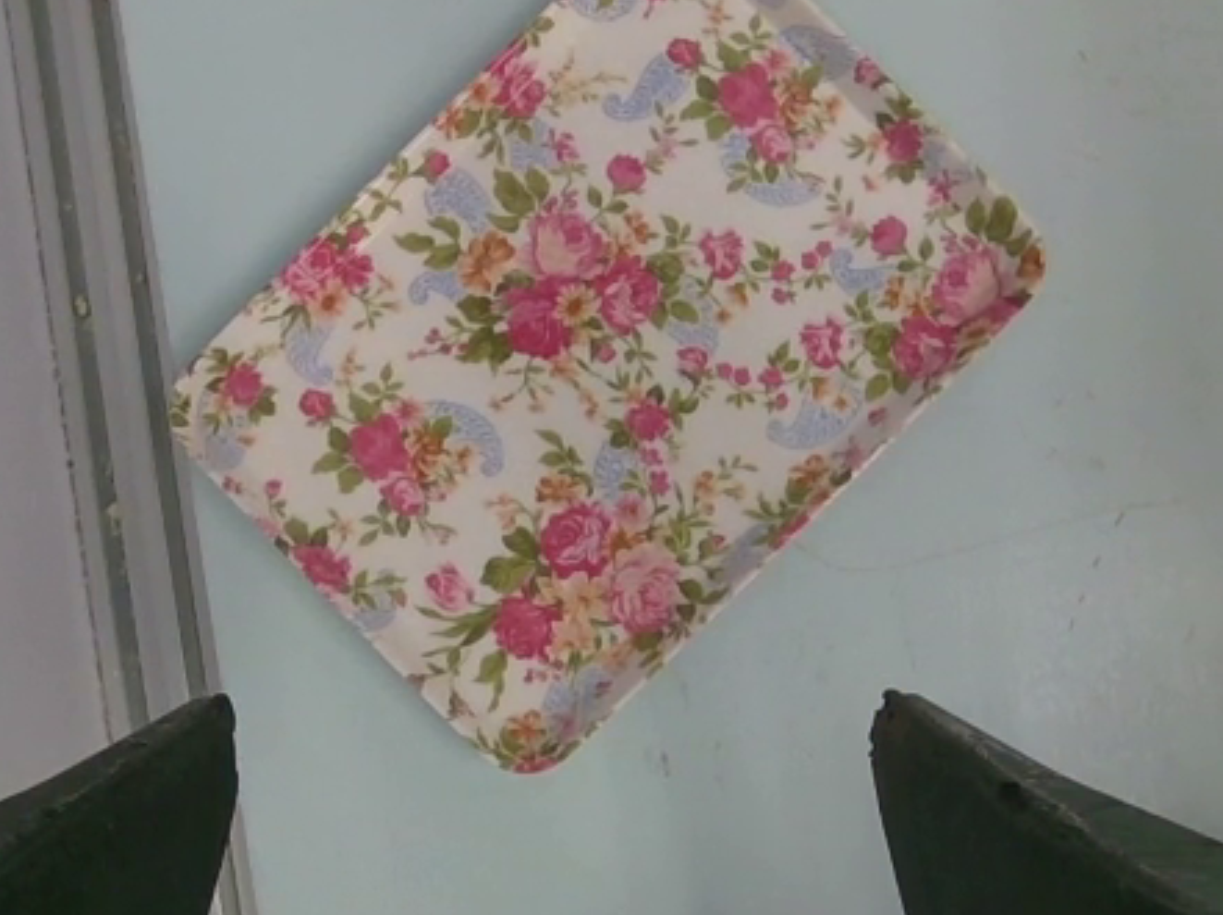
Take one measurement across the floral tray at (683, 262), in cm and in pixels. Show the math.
True size ≈ 29.7 cm
Edge pixels: (332, 603), (877, 69)
Apparent size = sqrt((877 - 332)^2 + (603 - 69)^2) = 763 px
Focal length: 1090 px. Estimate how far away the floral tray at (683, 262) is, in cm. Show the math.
Depth = focal length * true size / apparent size = 1090 * 29.7 / 763 = 42.4 cm
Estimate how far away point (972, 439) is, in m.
0.430
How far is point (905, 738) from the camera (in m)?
0.135
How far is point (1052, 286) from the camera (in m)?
0.429
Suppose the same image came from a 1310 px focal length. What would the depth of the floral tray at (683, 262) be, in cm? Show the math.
Depth = focal length * true size / apparent size = 1310 * 29.7 / 763 = 51.0 cm
